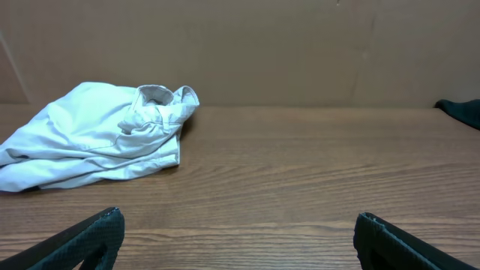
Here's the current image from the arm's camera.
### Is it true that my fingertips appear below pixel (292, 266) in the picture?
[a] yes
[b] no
b

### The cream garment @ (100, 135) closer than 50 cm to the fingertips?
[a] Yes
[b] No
a

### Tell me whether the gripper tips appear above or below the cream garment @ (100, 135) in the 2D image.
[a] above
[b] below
b

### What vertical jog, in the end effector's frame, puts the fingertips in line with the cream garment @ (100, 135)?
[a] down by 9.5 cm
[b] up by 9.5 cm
a

